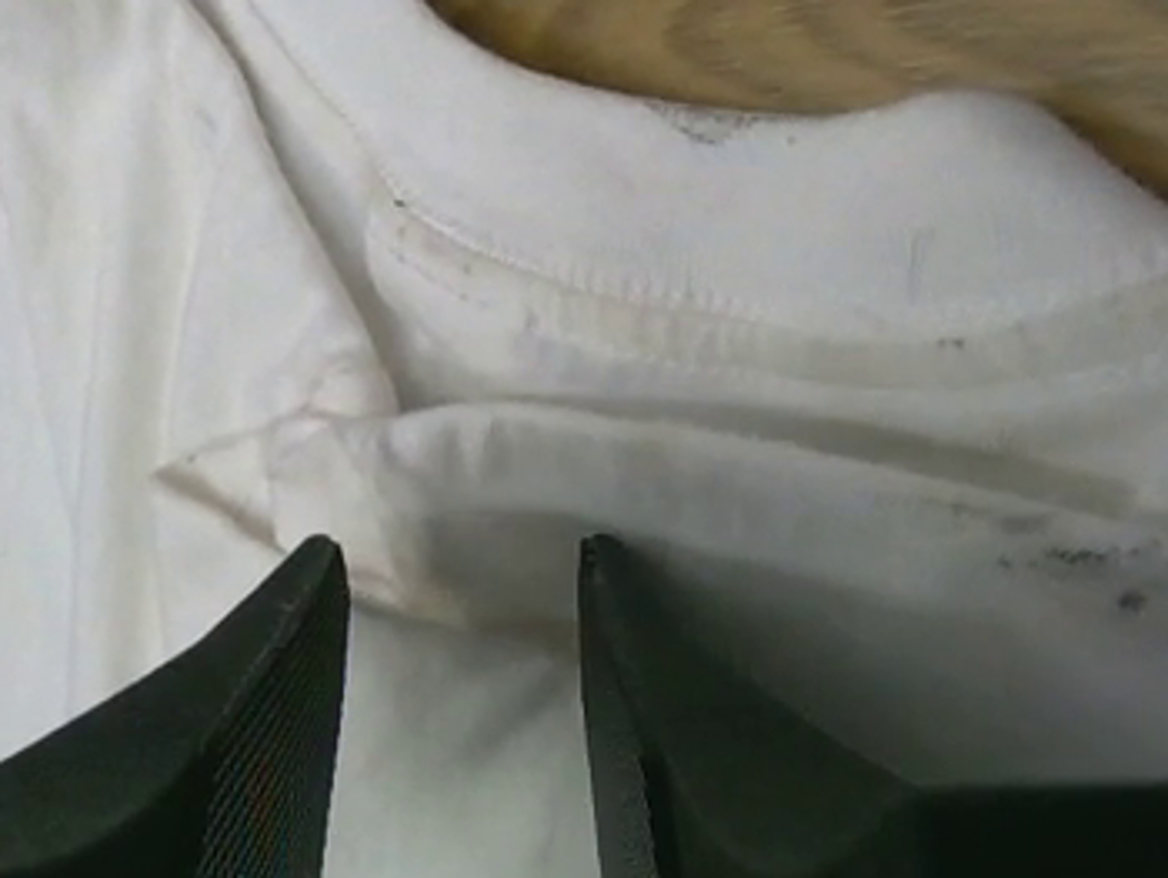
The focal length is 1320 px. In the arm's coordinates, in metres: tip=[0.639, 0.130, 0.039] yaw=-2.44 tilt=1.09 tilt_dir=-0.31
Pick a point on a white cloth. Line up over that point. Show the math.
White cloth: at (1052, 482)
Going straight down, the gripper lands at: (487, 555)
Error right in the image ~ 0.062 m
Error up in the image ~ 0.012 m
Image right, in the arm's axes = (cos(yaw), sin(yaw)) = (cos(-2.44), sin(-2.44)) = (-0.764, -0.645)
Image up, in the arm's axes = (-sin(yaw), cos(yaw)) = (0.645, -0.764)
Move = error right * image right + error up * image up = 0.062 * (-0.764, -0.645) + 0.012 * (0.645, -0.764) = (-0.040, -0.049) m
New position = tip + move = (0.639, 0.130) + (-0.040, -0.049) = (0.599, 0.081) m
Distance to move = sqrt((-0.040)**2 + (-0.049)**2) = 0.063 m
Lined up already (within 0.02 m)? 0.063 >= 0.02, so no
